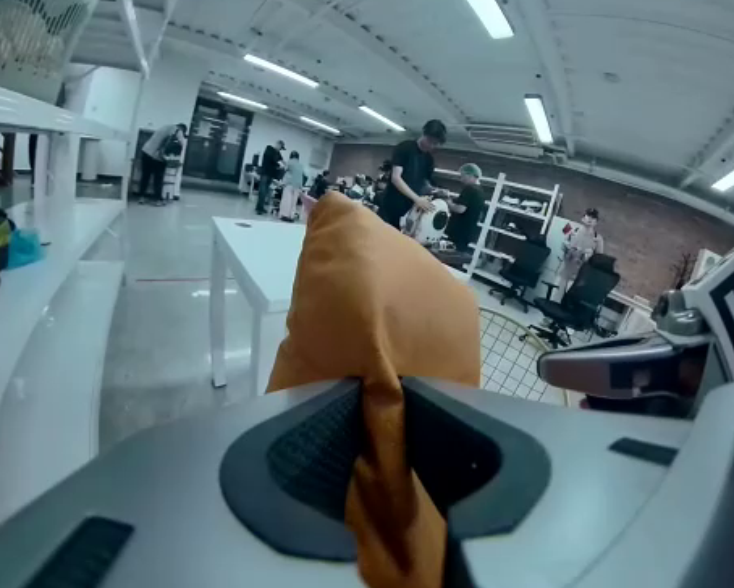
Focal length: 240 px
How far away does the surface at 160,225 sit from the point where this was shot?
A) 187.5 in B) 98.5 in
B) 98.5 in

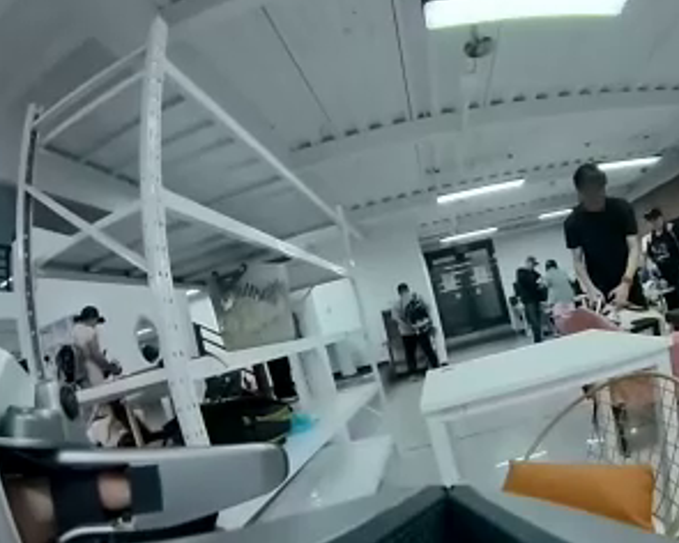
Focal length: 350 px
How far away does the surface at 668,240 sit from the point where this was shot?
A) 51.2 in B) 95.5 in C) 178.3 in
B) 95.5 in

